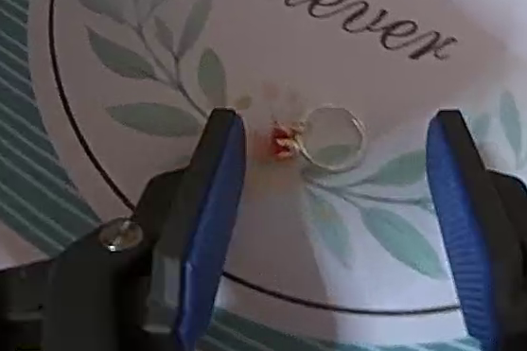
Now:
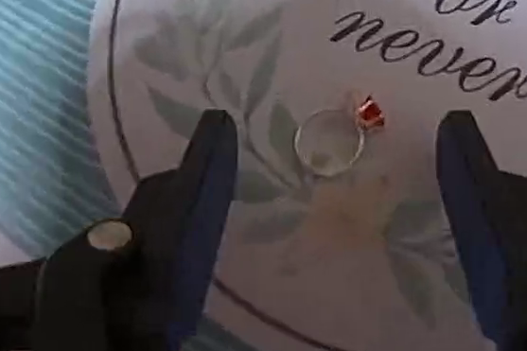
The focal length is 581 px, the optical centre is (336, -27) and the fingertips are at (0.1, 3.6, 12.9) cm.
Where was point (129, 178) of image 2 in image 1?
[62, 114]
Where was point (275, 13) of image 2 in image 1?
out of view
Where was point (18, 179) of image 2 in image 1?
out of view
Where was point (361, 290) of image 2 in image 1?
[283, 231]
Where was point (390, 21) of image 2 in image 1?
out of view
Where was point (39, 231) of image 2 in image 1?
out of view
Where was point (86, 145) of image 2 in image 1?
[23, 80]
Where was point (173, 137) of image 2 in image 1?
[110, 77]
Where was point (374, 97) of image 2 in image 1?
[300, 48]
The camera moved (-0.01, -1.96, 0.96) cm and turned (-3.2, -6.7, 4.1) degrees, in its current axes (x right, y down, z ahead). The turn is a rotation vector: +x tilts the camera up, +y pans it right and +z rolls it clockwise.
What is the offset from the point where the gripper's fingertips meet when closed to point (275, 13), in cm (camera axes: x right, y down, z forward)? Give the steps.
Same point in image 1: out of view, so can't triangulate
Depth ~ 15.7 cm
Right of the camera = (x - centre x) * depth / focal length = (275 - 336) * 15.7 / 581 = -1.6 cm
Down from the camera = (y - centre y) * depth / focal length = (13 - (-27)) * 15.7 / 581 = 1.1 cm
From the fingertips = (right, down, depth) - fingertips = (-1.6, 1.1, 15.7) - (0.1, 3.6, 12.9) = (-1.7, -2.5, 2.8) cm
Between the fingers? no
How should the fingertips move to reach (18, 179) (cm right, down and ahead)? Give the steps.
Same point in image 1: out of view, so can't triangulate
Depth ~ 13.1 cm
Right of the camera ~ -8.5 cm
Down from the camera ~ 5.5 cm
From the fingertips = (right, down, depth) - fingertips = (-8.5, 5.5, 13.1) - (0.1, 3.6, 12.9) = (-8.6, 1.9, 0.2) cm
Between the fingers? no
